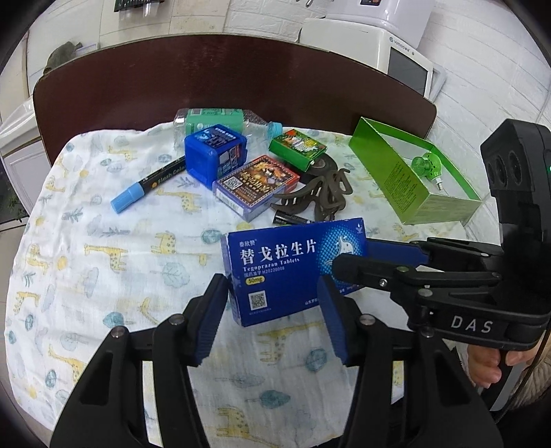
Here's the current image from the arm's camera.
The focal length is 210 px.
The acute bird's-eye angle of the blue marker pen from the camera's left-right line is 54 deg.
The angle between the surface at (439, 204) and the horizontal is 89 deg.
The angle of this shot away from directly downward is 41 deg.
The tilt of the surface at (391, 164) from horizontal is 89 deg.
